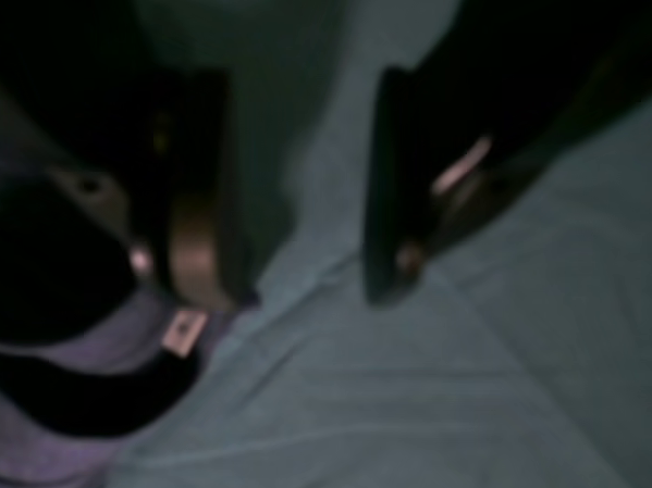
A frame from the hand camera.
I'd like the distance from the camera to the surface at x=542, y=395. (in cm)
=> 23.7cm
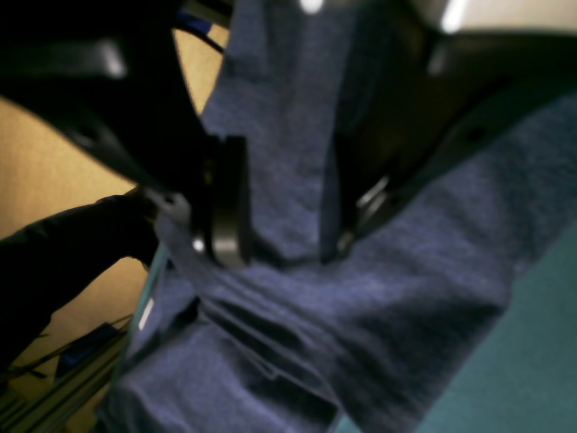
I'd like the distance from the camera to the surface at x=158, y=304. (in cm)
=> 22.1cm
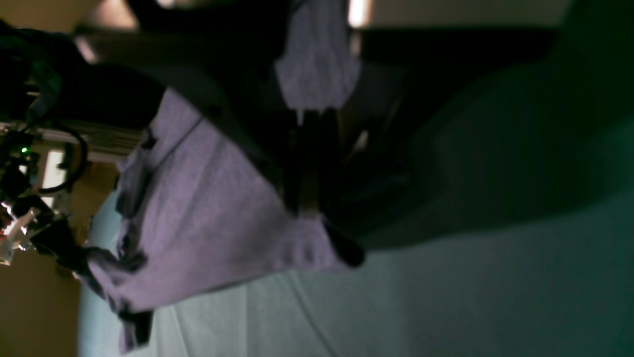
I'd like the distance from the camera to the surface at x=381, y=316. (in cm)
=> 12.3cm
